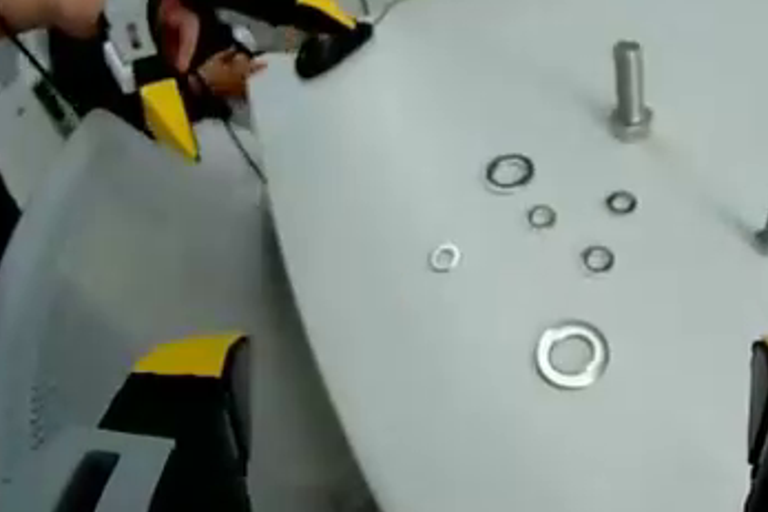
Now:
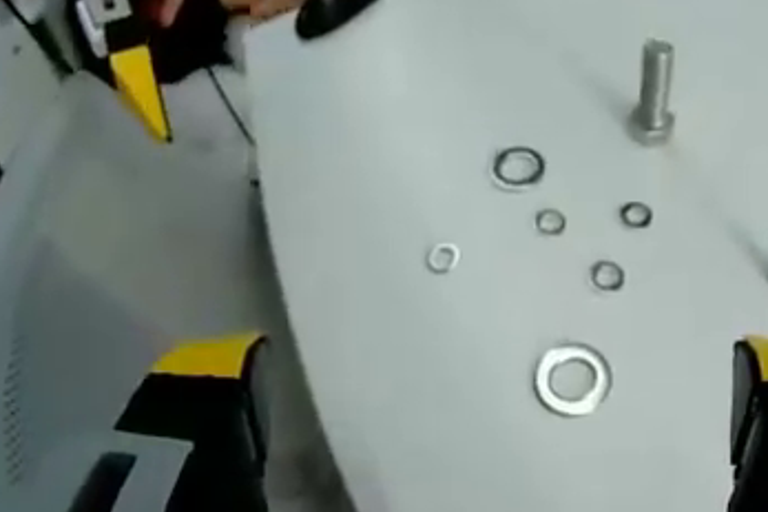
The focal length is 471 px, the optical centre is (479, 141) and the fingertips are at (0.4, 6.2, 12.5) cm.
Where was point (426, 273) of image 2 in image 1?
[429, 273]
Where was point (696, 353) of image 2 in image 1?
[690, 321]
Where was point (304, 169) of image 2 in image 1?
[311, 194]
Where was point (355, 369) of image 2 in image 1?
[367, 368]
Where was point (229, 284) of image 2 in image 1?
[246, 309]
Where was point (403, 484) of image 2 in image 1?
[416, 473]
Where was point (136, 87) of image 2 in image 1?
[165, 113]
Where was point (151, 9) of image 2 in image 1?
[170, 54]
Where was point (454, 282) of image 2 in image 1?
[456, 280]
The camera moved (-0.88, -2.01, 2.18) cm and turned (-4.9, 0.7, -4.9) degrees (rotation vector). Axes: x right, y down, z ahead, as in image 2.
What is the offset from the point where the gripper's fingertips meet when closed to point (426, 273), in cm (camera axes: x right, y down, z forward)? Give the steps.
Same point in image 1: (429, 273)
Lens distortion: small
Without the rotation = (429, 273) rotated by (4.9, -0.7, 4.9) degrees = (415, 226)
Shift in y = 226 − 273 = -47 px
Pixels from centre = 226 − 141 = 85 px
Depth = (focal length × move down − pixels from centre × move ahead) ÷ shift = (471 × (-2.01) − 85 × 2.18) ÷ (-47) = (-946.71 − 185.3) ÷ (-47) = -1132.01 ÷ (-47) = 24.1 cm
Right of the camera ≈ -2.8 cm
Down from the camera ≈ 7.0 cm
Offset = (right, down, depth) − fingertips = (-2.8, 7.0, 24.1) − (0.4, 6.2, 12.5) = (-3.2, 0.8, 11.6) cm
Between the fingers? no
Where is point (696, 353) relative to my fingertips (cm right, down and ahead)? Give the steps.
Same point in image 1: (690, 321)
Lens distortion: too large to triangulate
Depth by eye ≈ 18.5 cm
Right of the camera ≈ 10.0 cm
Down from the camera ≈ 9.8 cm
Offset = (right, down, depth) − fingertips = (10.0, 9.8, 18.5) − (0.4, 6.2, 12.5) = (9.6, 3.6, 6.0) cm
Between the fingers? no
